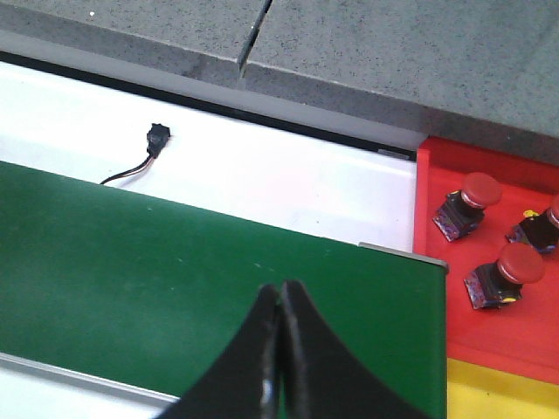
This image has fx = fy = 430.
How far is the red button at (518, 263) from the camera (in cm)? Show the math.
Real size ≈ 3.6 cm
Opposite edges: (498, 263), (542, 263)
Size in pixels = 542 − 498 = 44 px
Depth = focal length × real size / size in pixels = 430 × 3.6 / 44 = 35.2 cm
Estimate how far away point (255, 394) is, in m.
0.067
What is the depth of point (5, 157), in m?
0.465
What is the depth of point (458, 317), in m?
0.412
